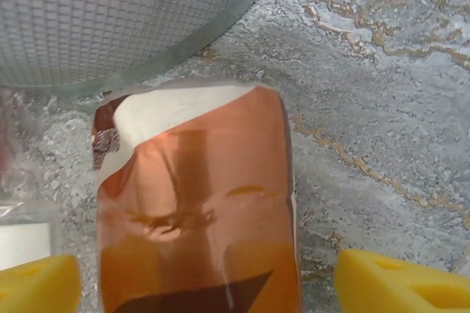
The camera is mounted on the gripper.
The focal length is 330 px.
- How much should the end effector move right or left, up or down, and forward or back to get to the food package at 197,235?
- Left 0.2 cm, up 2.6 cm, back 1.7 cm
